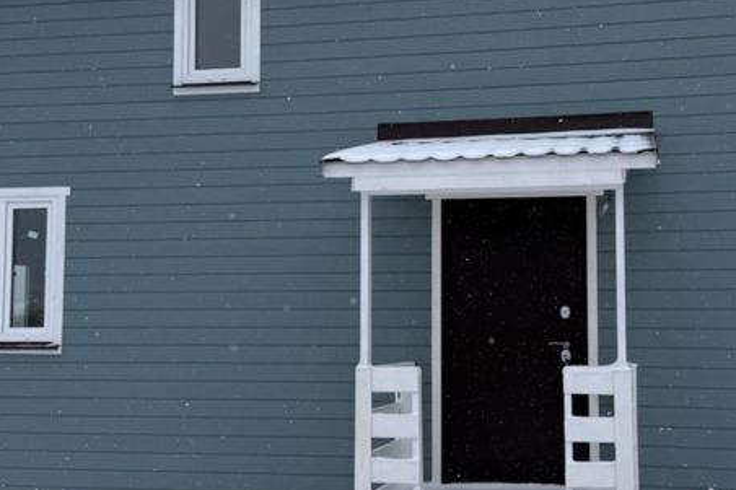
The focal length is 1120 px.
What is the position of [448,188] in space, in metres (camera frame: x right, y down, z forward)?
(0.48, -0.34, 6.57)

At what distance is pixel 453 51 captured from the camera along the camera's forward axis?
24.7 ft

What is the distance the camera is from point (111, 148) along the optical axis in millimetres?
8024

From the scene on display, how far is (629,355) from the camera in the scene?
7.10m

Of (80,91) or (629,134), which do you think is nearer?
(629,134)

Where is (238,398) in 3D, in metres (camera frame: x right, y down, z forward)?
(-0.88, 1.05, 7.65)

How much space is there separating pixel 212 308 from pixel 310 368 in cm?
82

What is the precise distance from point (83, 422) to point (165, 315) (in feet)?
3.17

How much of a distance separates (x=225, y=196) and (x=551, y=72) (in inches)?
93.8

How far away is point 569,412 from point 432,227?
1.80 metres

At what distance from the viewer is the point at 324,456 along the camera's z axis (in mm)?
7446

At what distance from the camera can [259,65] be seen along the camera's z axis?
781cm

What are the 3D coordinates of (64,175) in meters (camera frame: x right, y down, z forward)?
(-2.18, -0.50, 8.10)

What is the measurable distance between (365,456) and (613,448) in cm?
164

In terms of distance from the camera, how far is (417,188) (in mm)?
6556

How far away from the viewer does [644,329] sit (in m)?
7.05

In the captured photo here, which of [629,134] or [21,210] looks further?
[21,210]

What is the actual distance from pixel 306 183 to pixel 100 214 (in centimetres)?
155

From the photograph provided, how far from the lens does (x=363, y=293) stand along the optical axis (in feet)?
21.9

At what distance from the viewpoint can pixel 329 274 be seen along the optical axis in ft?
24.8
